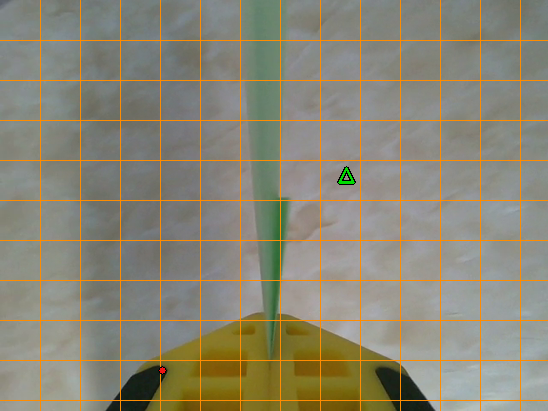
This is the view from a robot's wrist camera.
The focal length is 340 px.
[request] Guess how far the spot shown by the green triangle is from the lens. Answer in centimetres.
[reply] It's roughly 29.6 cm from the lens.
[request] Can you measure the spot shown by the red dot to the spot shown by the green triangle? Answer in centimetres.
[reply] Somewhere around 25.6 cm.
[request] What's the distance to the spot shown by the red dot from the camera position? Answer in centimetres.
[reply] I'd say 6.3 cm.
